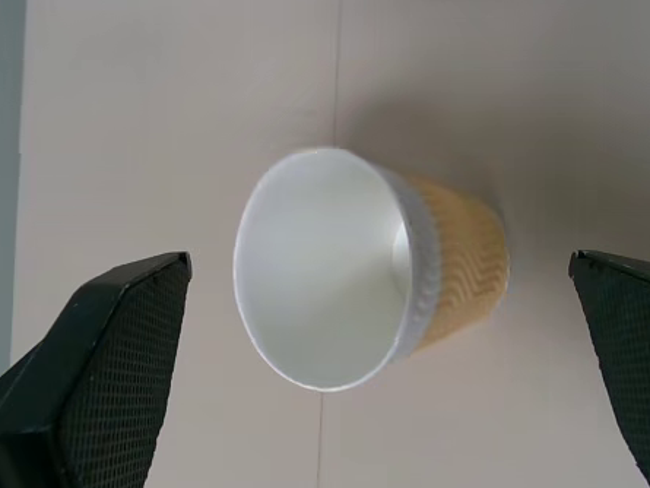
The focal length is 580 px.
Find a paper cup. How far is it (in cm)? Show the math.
Location: (364, 260)
Opposite edges: (237, 236), (473, 322)
Size in the image = sqrt((473 - 237)^2 + (322 - 236)^2) = 251 px
True size ≈ 8.7 cm
Depth = focal length * true size / size in the image = 580 * 8.7 / 251 = 20.1 cm
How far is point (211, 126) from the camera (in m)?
0.331
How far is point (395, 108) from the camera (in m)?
0.249
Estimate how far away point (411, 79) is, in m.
0.244
